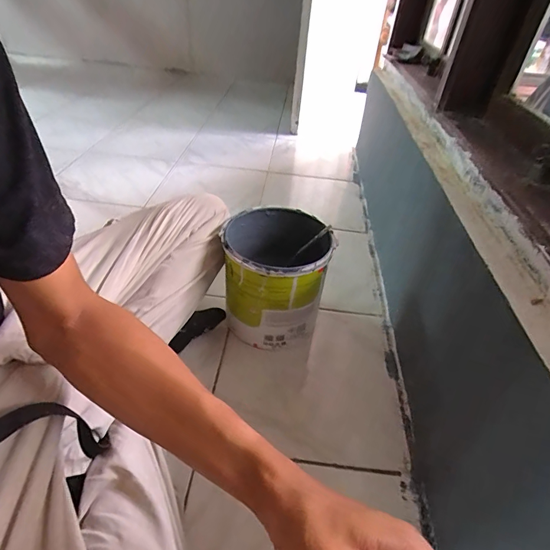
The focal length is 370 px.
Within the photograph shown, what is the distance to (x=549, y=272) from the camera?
36.4cm

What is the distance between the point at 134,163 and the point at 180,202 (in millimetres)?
736

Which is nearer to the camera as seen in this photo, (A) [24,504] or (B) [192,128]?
(A) [24,504]

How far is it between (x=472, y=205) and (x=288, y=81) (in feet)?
4.072

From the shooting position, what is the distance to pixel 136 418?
302 mm

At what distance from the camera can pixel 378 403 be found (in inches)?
23.39

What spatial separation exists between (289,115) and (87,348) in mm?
1437

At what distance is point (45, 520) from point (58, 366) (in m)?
0.132

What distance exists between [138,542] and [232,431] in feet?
0.619

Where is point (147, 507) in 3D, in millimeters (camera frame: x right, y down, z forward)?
(-131, 239, 378)

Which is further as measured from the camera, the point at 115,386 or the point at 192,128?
the point at 192,128

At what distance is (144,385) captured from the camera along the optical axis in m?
0.292

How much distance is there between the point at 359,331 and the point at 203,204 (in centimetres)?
38.1

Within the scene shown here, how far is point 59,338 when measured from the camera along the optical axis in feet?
1.087

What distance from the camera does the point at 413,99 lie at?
2.971ft

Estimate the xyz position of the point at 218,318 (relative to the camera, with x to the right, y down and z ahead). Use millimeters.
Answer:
(-100, 77, 643)

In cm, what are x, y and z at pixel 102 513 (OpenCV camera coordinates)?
(-17.5, 24.1, 37.2)

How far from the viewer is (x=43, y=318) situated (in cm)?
33.1

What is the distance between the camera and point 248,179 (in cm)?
121.3

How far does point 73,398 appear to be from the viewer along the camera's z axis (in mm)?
405

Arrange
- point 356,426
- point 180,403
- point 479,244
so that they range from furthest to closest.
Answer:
1. point 356,426
2. point 479,244
3. point 180,403

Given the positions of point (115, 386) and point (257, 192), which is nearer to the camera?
point (115, 386)

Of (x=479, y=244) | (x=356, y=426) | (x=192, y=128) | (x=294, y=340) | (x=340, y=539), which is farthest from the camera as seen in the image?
(x=192, y=128)
